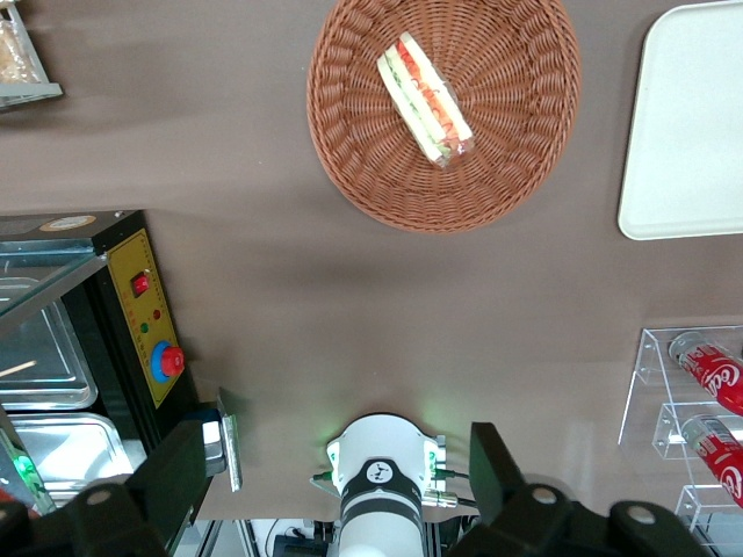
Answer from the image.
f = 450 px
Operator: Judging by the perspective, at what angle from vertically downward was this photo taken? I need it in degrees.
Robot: 25
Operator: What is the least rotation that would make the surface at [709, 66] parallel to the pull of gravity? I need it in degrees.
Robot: 90
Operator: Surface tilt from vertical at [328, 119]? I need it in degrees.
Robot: 30
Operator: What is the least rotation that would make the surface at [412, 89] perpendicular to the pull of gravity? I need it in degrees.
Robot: 46
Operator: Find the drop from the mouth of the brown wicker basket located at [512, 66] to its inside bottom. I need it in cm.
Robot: 4.5
